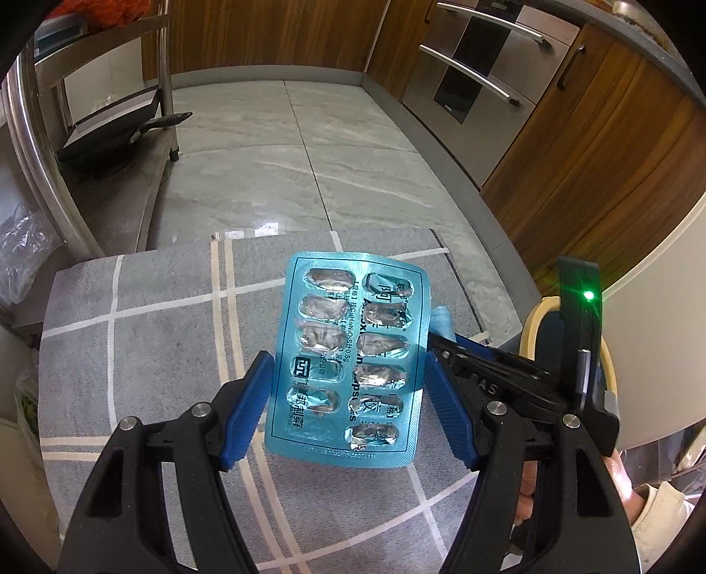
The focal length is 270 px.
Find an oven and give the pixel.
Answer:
[486,66]

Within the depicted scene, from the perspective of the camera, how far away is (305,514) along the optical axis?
0.512 ft

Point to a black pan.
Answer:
(115, 138)

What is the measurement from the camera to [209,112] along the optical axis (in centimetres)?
80.7

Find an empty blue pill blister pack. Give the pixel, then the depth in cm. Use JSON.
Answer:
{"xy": [349, 353], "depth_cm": 11.5}

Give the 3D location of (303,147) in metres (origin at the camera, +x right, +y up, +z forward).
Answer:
(-0.146, 0.455, 0.778)

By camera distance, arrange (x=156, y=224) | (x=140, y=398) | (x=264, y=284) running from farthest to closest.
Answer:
(x=156, y=224), (x=264, y=284), (x=140, y=398)

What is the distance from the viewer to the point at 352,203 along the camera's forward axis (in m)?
0.685

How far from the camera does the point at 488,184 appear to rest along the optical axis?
65.7cm

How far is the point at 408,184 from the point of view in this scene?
795 millimetres

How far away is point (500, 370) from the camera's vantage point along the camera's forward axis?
0.447ft

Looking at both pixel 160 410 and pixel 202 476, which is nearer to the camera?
pixel 202 476

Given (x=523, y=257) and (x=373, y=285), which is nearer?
(x=373, y=285)

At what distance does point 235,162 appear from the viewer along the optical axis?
0.673m

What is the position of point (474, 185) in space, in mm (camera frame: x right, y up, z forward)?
(378, 313, 716)

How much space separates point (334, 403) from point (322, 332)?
0.032m

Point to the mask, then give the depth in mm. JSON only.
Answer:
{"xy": [441, 322], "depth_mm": 235}

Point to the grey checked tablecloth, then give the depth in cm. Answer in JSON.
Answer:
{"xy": [155, 353], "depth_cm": 18.8}

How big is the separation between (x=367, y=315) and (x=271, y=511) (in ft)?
0.584

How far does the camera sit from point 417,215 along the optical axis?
2.384 feet

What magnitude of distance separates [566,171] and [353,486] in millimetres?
681

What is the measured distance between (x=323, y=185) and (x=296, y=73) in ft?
3.187

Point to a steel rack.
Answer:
(44, 146)
